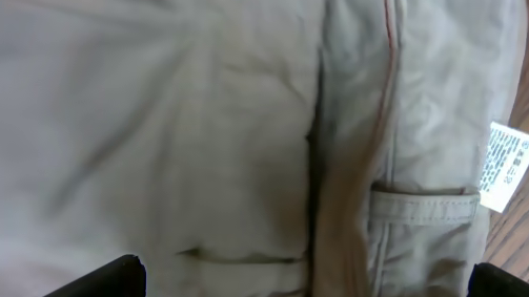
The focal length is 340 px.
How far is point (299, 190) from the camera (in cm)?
18.1
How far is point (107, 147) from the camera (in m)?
0.18
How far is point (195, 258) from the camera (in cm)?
18.7
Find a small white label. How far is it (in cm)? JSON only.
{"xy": [511, 145], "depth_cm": 17.1}
